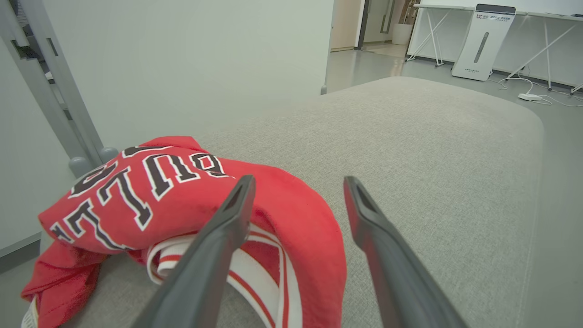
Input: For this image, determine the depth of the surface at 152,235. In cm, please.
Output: 13.1cm
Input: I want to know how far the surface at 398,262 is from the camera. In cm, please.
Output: 6.5cm
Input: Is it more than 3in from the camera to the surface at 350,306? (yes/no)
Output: yes
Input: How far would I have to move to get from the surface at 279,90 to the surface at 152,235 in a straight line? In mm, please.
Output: 870mm
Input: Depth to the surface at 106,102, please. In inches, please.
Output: 21.0in
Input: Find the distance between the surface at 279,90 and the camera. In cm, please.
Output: 92.6cm
